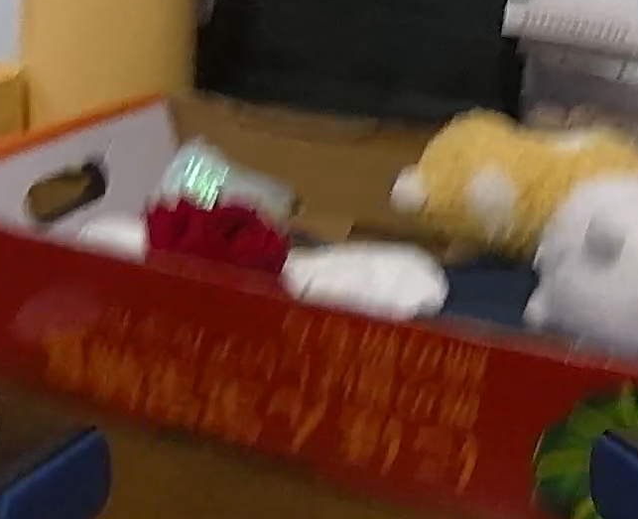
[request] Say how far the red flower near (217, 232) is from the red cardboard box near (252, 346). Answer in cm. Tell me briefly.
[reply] My estimate is 4.7 centimetres.
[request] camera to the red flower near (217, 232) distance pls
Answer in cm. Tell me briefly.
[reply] The red flower near (217, 232) sits about 24.6 centimetres away.
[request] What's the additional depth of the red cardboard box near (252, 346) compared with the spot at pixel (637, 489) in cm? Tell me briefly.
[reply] About 10.7 centimetres.
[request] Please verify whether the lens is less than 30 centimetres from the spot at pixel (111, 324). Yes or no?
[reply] yes
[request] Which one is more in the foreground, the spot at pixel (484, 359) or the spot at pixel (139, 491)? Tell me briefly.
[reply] The spot at pixel (484, 359) is nearer the lens.
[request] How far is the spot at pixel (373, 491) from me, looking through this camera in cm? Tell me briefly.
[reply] Somewhere near 22.5 centimetres.
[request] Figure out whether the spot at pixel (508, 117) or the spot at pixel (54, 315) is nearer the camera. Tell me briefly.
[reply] The spot at pixel (54, 315) is nearer.
